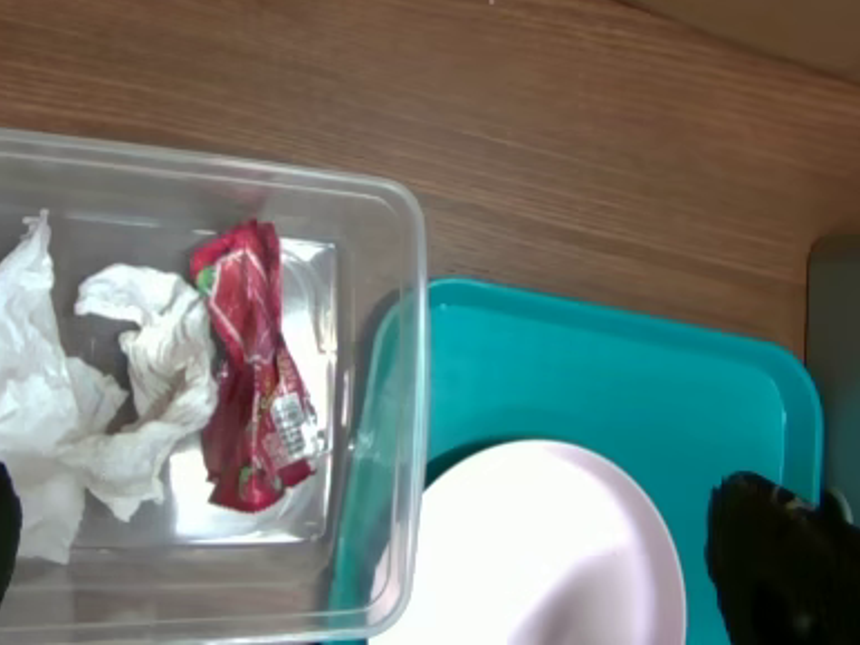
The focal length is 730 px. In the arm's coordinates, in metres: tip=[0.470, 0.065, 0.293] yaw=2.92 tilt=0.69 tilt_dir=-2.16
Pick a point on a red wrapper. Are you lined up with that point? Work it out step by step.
Red wrapper: pixel (258, 436)
Where the gripper would land if lowered straight down: (209, 408)
Offset right in the picture ≈ 0.023 m
Offset up in the picture ≈ -0.013 m
Picture right, in the arm's axes = (cos(yaw), sin(yaw)) = (cos(2.92), sin(2.92)) = (-0.976, 0.220)
Picture up, in the arm's axes = (-sin(yaw), cos(yaw)) = (-0.220, -0.976)
Move = offset right × picture right + offset up × picture up = 0.023 × (-0.976, 0.220) + (-0.013) × (-0.220, -0.976) = (-0.020, 0.018) m
Goal = tip + move = (0.470, 0.065) + (-0.020, 0.018) = (0.450, 0.083) m
Distance to move = √((-0.020)² + 0.018²) = 0.027 m
Lined up (within 0.02 m)? 0.027 ≥ 0.02, so no
